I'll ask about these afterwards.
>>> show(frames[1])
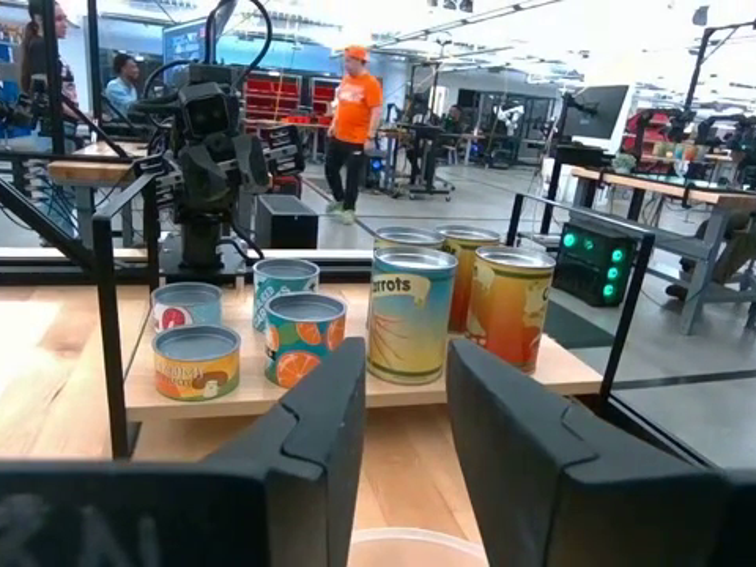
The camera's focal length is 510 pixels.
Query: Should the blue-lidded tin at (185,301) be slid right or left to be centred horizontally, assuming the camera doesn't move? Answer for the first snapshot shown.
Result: right
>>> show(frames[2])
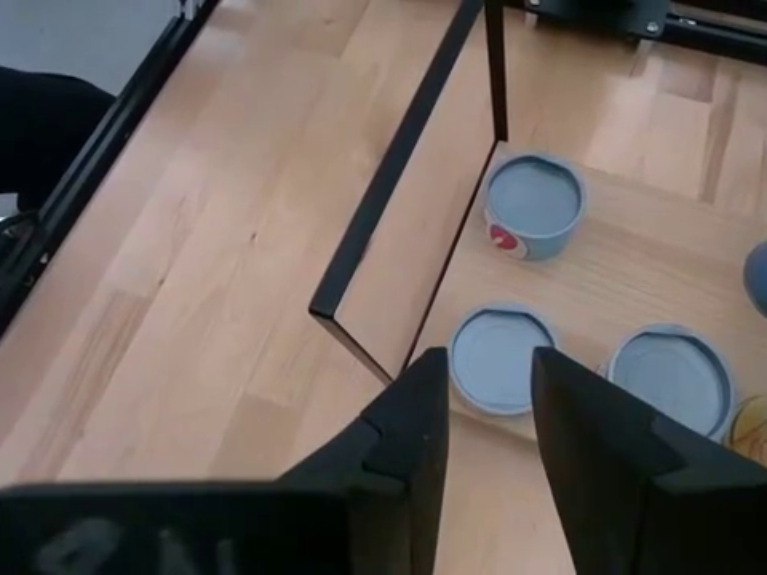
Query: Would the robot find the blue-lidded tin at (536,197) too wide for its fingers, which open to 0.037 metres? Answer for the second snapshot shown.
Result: Yes
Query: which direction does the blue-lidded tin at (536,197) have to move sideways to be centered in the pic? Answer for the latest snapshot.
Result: left
